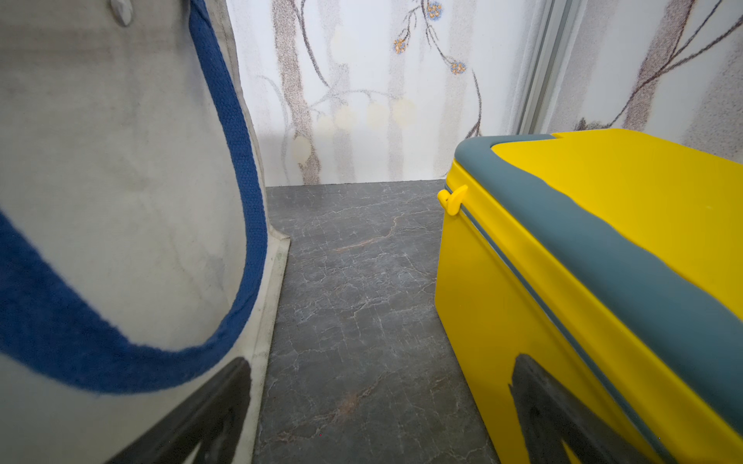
On which side, left or right, of the fingers is the yellow box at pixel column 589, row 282? Tell me briefly.
Right, I think.
Would the jaws have to travel up or down in the wrist-cam image to be aimed directly at the yellow box? Answer in a sentence.
The answer is up.
How much farther forward along the gripper's pointing direction is the yellow box than the fingertips? Tell me briefly.
Around 1.1 centimetres to go.
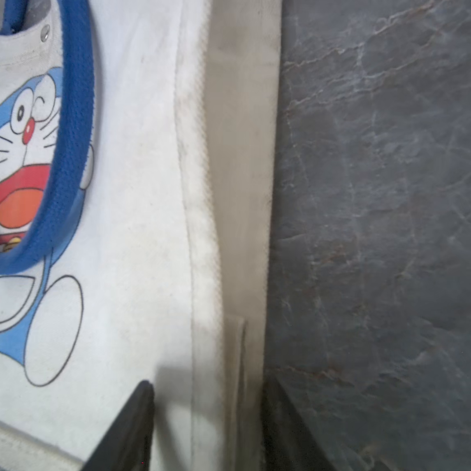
On which side, left or right, of the fingers is the blue handle? Tell me briefly.
Left, I think.
Would the jaws have to travel up or down in the wrist-cam image to be aimed directly at the canvas bag at pixel column 132, row 316? Answer in a sentence.
The answer is up.
How much farther forward along the gripper's pointing direction is the blue handle than the fingertips? Tell me briefly.
Around 5.2 centimetres to go.
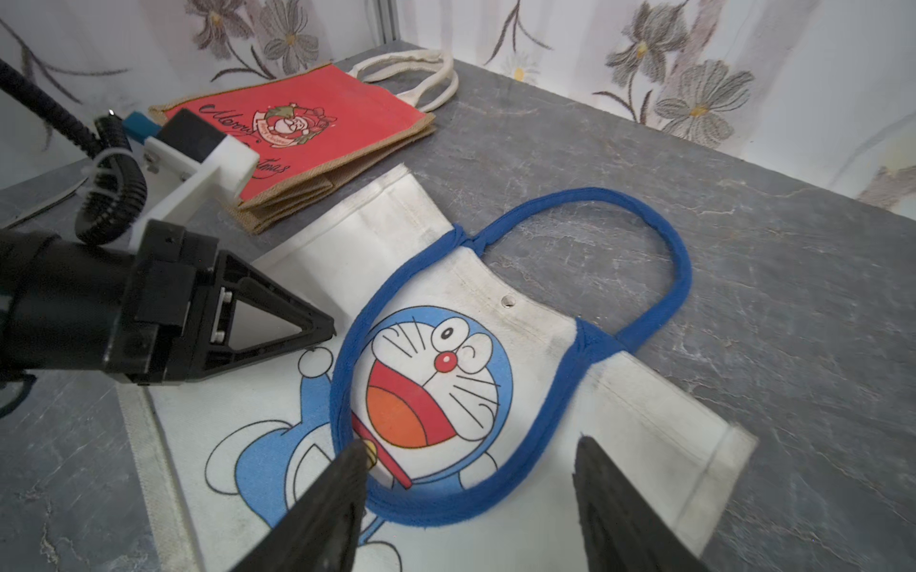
On which side, left or right, of the fingers is the canvas bag at pixel column 233, row 437? Tell me briefly.
Left, I think.
How much farther forward along the gripper's pointing direction is the canvas bag at pixel column 233, row 437 than the fingertips? Tell me briefly.
Around 7.7 centimetres to go.
